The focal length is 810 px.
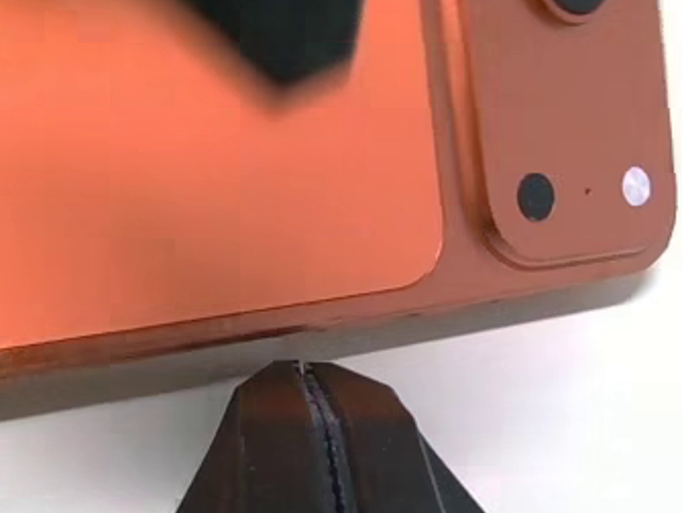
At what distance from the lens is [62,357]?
0.087 m

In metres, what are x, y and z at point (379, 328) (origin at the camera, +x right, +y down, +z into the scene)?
(0.005, 0.011, 0.120)

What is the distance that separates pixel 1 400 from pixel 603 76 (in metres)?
0.098

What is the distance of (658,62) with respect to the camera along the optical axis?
13.4cm

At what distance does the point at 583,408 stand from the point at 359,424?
69mm

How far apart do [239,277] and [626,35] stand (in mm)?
76

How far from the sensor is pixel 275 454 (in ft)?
0.231

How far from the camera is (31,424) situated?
9.2cm

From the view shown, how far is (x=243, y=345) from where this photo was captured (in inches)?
3.91

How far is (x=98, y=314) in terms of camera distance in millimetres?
87

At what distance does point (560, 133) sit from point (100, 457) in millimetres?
80

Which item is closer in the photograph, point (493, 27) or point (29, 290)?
point (29, 290)

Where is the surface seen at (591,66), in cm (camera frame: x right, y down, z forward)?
(3.6, -2.8, 12.8)

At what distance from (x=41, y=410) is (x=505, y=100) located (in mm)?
76

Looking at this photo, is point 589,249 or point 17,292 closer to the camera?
point 17,292

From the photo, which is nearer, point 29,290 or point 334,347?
point 29,290

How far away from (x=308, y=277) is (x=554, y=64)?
5.3cm

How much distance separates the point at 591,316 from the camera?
14.1cm

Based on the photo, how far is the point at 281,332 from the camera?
10.0 cm

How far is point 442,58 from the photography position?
0.115 metres

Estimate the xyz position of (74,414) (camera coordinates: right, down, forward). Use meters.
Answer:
(-0.032, 0.019, 0.093)
